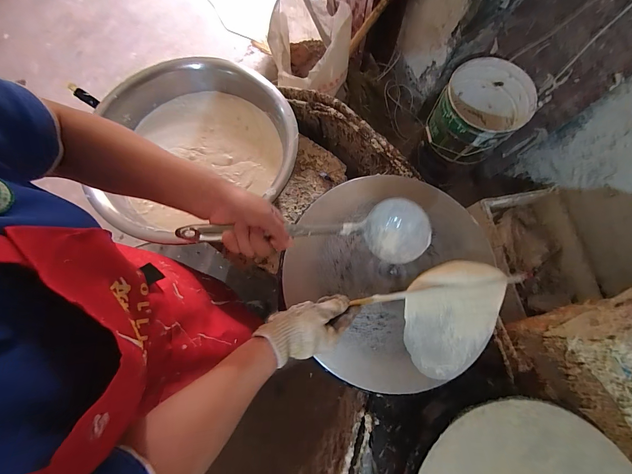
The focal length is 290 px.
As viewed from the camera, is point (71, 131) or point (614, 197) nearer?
point (71, 131)

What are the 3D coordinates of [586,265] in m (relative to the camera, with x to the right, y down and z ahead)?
(1.135, 0.121, 1.223)

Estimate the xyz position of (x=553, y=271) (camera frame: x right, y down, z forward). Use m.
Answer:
(1.030, 0.147, 1.262)

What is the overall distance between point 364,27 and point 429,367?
1.555 meters

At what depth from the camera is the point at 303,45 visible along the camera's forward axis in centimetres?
122.4

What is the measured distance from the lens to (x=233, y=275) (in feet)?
4.618

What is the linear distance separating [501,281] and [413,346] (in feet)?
0.623

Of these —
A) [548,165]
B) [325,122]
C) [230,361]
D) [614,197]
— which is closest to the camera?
[230,361]

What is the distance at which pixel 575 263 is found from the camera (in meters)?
1.251

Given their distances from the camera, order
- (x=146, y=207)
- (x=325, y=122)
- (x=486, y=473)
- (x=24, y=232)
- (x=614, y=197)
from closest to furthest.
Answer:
(x=24, y=232) < (x=486, y=473) < (x=146, y=207) < (x=325, y=122) < (x=614, y=197)

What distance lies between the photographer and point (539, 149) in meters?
1.265

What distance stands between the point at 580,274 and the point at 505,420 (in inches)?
44.55

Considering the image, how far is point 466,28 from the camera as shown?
1.119 meters

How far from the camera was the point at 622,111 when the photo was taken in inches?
36.86

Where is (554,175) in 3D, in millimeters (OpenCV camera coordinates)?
(1034, -268, 1257)

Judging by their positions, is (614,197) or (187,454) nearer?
(187,454)

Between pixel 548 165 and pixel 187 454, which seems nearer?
pixel 187 454

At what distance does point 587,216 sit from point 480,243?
1.030m

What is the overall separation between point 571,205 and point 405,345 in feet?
4.021

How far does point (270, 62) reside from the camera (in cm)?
171.0

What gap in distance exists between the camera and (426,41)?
136.0 cm

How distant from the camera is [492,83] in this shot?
1128 mm

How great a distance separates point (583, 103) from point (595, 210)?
1.412 ft
